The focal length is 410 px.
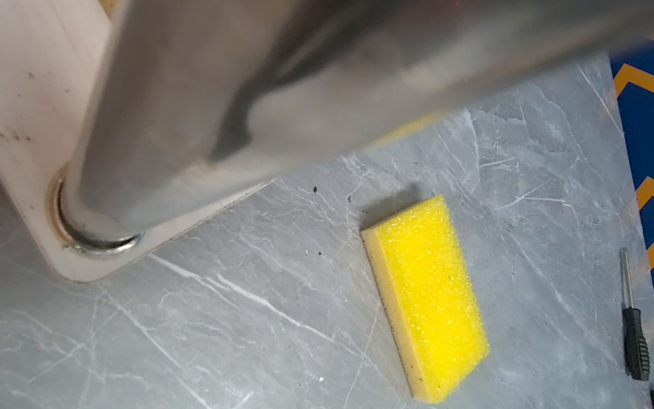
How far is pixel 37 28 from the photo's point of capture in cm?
12.0

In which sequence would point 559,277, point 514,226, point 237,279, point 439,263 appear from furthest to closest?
point 559,277 > point 514,226 > point 439,263 > point 237,279

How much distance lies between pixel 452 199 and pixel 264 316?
20.0 cm

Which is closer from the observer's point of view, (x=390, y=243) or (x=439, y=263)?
(x=390, y=243)

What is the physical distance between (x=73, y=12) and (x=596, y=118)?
623 mm

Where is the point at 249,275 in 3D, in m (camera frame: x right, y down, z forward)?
(-0.044, 0.037, 0.225)

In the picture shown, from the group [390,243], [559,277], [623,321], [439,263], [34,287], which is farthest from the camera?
[623,321]

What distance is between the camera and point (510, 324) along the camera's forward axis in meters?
0.38

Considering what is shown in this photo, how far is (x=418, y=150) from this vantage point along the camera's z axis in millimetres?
337

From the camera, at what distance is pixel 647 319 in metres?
0.57

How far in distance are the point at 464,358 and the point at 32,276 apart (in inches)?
10.71

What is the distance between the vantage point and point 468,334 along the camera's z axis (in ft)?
1.01

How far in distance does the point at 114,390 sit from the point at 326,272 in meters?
0.13

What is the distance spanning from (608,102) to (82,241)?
69.1 centimetres

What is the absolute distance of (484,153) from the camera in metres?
0.39

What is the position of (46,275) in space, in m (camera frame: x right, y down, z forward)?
(-0.121, 0.029, 0.165)

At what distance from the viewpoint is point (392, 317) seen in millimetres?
283

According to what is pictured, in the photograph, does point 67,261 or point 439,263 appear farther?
point 439,263

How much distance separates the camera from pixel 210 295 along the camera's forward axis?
20.9cm

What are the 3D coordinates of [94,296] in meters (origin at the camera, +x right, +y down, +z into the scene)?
(-0.105, 0.039, 0.175)

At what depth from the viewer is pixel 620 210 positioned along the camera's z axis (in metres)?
0.57

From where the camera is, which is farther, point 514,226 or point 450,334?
point 514,226

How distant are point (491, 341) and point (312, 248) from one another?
0.646 feet
